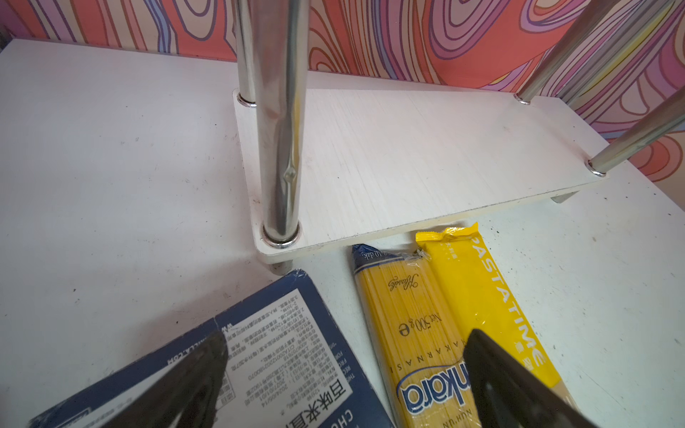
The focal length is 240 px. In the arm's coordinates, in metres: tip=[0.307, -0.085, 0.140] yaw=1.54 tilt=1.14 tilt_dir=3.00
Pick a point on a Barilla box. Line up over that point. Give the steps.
Barilla box: at (296, 382)
Spot straight below the gripper: (319, 366)
Error right in the image ≈ -0.013 m
Error up in the image ≈ -0.007 m
Image right, in the arm's axes = (cos(yaw), sin(yaw)) = (cos(1.54), sin(1.54)) = (0.031, 1.000)
Image up, in the arm's axes = (-sin(yaw), cos(yaw)) = (-1.000, 0.031)
Move = error right × image right + error up × image up = -0.013 × (0.031, 1.000) + (-0.007) × (-1.000, 0.031) = (0.007, -0.013) m
New position = tip + move = (0.307, -0.085) + (0.007, -0.013) = (0.314, -0.098) m
Distance to move = √(0.007² + (-0.013)²) = 0.015 m
Lined up before the move (within 0.02 m)? 0.015 < 0.02, so yes
